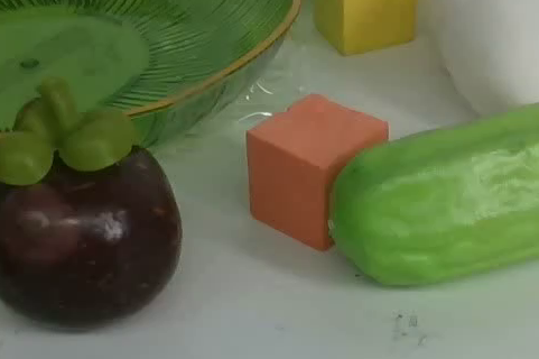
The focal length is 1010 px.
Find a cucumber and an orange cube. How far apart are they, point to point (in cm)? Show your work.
Cucumber: pixel (493, 192), depth: about 31.1 cm
Orange cube: pixel (304, 145), depth: about 33.5 cm
Offset across the image: about 6.0 cm
Depth offset = 33.5 - 31.1 = 2.4 cm
Distance = sqrt(offset across the image^2 + depth offset^2) = sqrt(6.0^2 + 2.4^2) = 6.5 cm
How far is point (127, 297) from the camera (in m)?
0.306
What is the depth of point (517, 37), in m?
0.381
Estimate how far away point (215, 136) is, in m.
0.406
